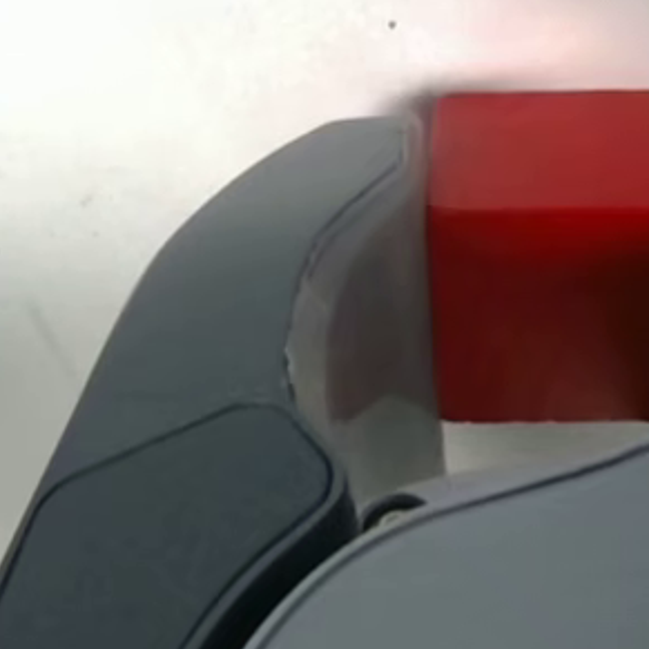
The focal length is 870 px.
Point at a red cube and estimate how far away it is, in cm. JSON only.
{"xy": [563, 195], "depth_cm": 11.8}
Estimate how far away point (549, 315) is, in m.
0.12
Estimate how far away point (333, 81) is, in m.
0.15
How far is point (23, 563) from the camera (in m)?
0.07
